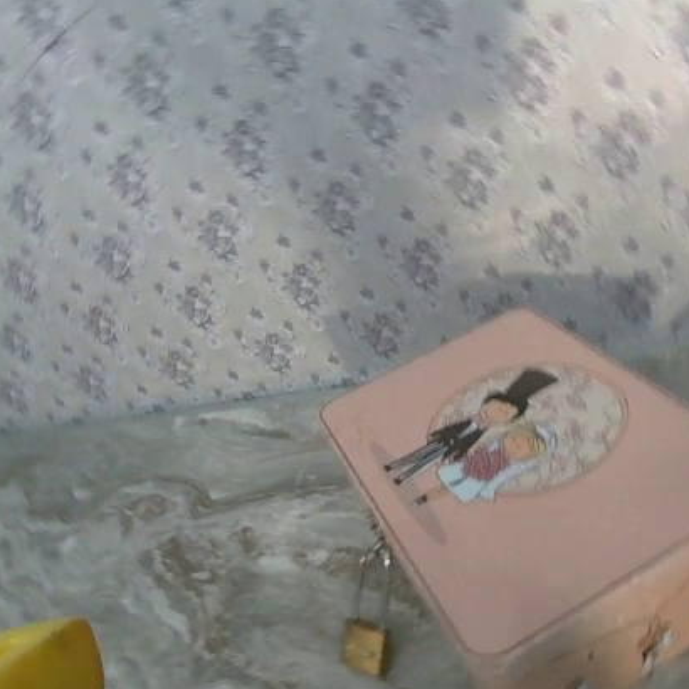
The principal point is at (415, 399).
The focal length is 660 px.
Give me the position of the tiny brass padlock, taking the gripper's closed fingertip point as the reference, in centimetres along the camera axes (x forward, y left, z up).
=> (28.7, 2.9, -10.5)
